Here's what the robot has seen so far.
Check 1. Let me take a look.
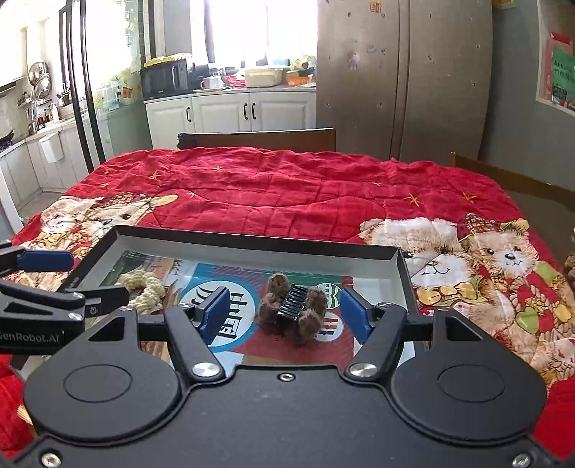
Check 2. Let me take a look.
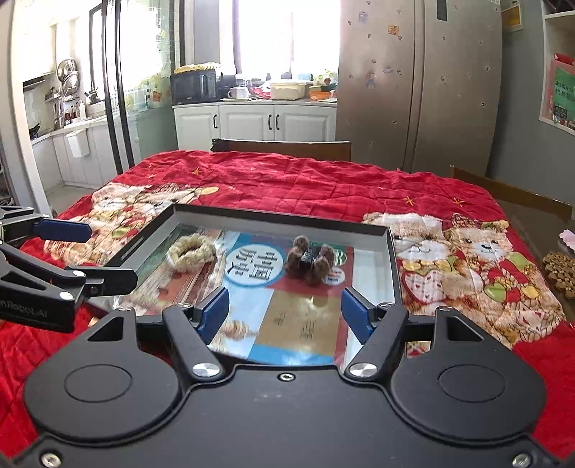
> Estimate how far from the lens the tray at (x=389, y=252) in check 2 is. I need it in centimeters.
approx. 30.4 centimetres
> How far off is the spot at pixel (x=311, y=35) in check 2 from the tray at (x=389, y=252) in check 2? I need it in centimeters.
approx. 216.0 centimetres
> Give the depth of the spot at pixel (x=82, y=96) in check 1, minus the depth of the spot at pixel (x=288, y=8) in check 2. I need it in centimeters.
-43.8 centimetres
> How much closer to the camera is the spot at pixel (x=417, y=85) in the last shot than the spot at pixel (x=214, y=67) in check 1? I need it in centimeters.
68.0 centimetres
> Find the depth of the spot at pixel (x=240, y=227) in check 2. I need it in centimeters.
approx. 37.6 centimetres
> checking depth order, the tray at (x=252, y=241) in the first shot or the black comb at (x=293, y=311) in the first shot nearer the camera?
the black comb
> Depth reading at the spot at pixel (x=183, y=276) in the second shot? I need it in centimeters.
approx. 30.2 centimetres
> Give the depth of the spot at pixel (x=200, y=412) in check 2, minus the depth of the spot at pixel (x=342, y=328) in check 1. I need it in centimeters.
-16.2 centimetres
